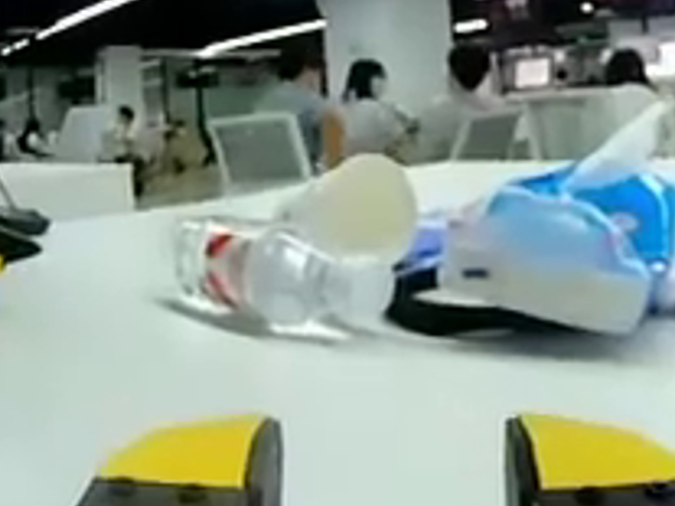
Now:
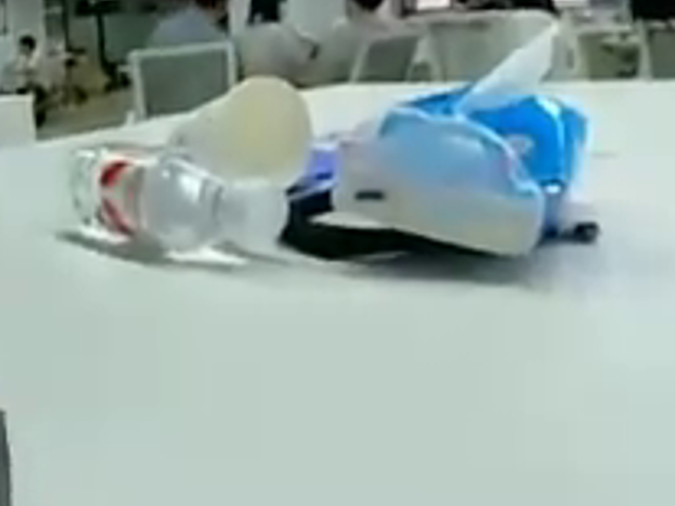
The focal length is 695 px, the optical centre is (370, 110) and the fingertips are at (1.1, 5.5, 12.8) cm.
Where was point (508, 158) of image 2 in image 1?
[613, 236]
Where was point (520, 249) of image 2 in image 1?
[623, 327]
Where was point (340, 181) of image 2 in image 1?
[447, 259]
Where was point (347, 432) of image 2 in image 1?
[447, 503]
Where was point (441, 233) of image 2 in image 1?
[546, 311]
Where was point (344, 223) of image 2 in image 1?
[449, 300]
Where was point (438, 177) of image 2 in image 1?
[544, 256]
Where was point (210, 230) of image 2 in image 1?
[314, 304]
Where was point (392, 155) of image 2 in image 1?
[499, 233]
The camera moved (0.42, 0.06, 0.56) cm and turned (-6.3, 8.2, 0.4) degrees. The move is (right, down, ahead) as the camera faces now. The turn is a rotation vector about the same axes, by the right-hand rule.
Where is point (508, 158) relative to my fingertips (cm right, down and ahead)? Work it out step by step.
In image 1: (613, 236)
Lens distortion: too large to triangulate
Depth ≈ 30.2 cm
Right of the camera = (x - centre x) · depth / focal length = (508 - 370) · 30.2 / 695 = 6.0 cm
Down from the camera = (y - centre y) · depth / focal length = (158 - 110) · 30.2 / 695 = 2.1 cm
From the fingertips = (right, down, depth) - fingertips = (6.0, 2.1, 30.2) - (1.1, 5.5, 12.8) = (4.9, -3.4, 17.4) cm
Between the fingers? no
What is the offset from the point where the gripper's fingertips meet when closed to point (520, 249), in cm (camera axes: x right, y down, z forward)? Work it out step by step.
In image 1: (623, 327)
Lens distortion: too large to triangulate
Depth ≈ 29.9 cm
Right of the camera ≈ 6.6 cm
Down from the camera ≈ 6.2 cm
From the fingertips = (right, down, depth) - fingertips = (6.6, 6.2, 29.9) - (1.1, 5.5, 12.8) = (5.5, 0.7, 17.1) cm
Between the fingers? no
